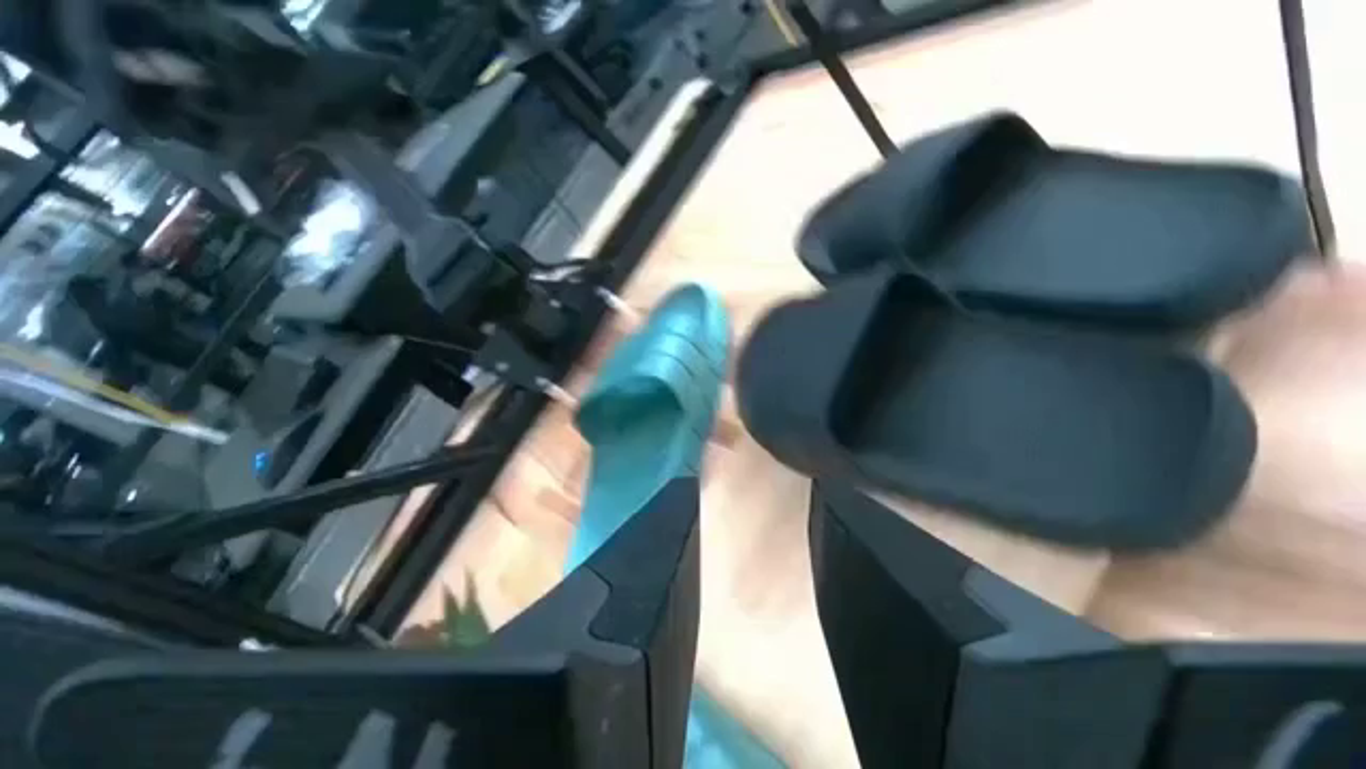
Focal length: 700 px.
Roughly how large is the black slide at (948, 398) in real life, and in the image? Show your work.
Actual span ≈ 22.0 cm
Opposite edges: (748, 346), (1245, 477)
Span in the image = √((1245 - 748)² + (477 - 346)²) = 514 px
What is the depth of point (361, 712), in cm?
3.6
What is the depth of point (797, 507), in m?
0.341
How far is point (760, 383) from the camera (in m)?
0.343
